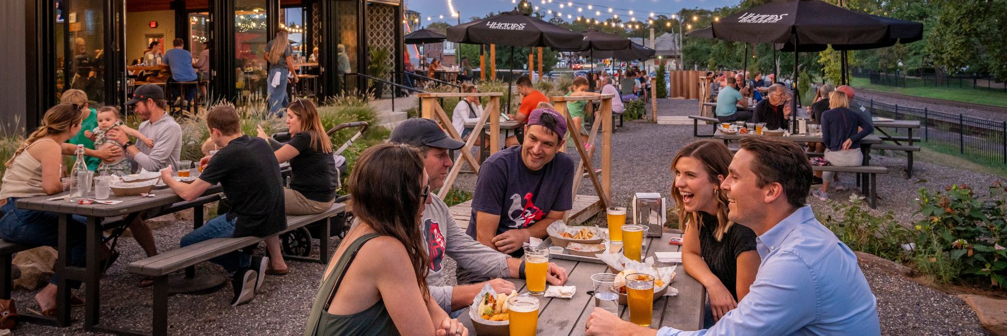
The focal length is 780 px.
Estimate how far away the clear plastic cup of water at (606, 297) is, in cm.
276.2
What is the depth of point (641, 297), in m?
2.553
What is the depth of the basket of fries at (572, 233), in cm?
368.4
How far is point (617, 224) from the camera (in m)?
3.686
